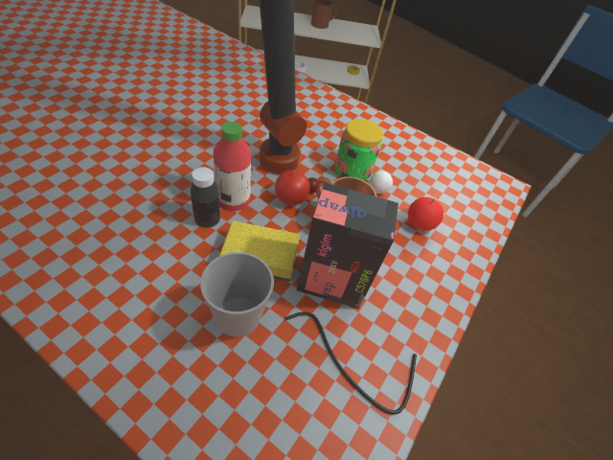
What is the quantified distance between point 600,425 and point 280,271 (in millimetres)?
1518

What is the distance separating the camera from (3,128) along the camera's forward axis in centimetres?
69.5

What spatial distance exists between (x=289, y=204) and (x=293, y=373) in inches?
11.20

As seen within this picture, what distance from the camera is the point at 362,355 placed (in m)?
0.512

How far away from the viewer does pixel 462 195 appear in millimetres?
750

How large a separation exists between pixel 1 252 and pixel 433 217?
65.8 cm

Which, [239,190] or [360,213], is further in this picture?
[239,190]

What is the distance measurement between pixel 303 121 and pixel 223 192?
0.603ft

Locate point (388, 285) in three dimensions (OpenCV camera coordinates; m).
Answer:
(0.128, 0.086, 0.590)

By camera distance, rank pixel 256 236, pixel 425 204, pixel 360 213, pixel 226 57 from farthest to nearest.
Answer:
1. pixel 226 57
2. pixel 425 204
3. pixel 256 236
4. pixel 360 213

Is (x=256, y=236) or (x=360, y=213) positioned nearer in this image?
(x=360, y=213)

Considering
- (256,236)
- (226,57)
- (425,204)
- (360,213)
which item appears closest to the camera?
(360,213)

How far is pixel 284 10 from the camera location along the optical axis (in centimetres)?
49.4

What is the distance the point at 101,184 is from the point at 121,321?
0.268 metres

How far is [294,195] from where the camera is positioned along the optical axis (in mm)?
633

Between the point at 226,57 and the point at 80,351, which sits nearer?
the point at 80,351

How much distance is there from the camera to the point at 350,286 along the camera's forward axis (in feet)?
1.699

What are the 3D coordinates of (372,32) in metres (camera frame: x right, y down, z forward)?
(0.311, -0.939, 1.786)

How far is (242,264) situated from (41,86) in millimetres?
657

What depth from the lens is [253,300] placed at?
0.532 metres

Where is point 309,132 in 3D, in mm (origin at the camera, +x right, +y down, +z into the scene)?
(7, -210, 814)

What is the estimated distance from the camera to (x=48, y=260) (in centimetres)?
53.9

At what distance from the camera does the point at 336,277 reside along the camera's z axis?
1.675 feet
